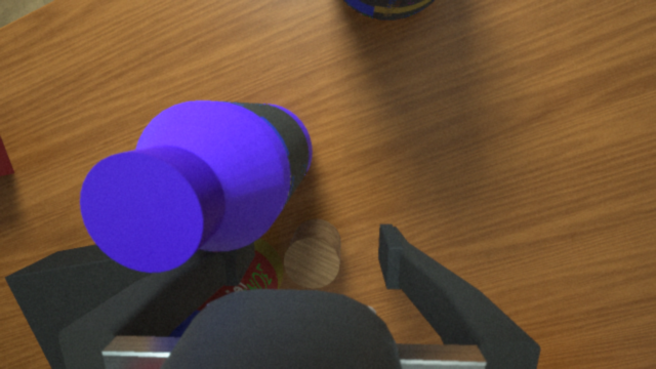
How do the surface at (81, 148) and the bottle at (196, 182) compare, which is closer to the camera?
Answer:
the bottle at (196, 182)
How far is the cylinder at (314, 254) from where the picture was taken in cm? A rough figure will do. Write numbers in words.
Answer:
sixteen centimetres
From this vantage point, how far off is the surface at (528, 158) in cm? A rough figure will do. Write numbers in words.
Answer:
seventeen centimetres
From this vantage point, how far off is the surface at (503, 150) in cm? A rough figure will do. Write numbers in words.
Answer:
seventeen centimetres
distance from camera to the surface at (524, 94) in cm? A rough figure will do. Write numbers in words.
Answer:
sixteen centimetres
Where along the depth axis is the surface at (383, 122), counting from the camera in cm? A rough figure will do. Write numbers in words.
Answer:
seventeen centimetres
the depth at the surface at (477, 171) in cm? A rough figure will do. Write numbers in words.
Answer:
seventeen centimetres
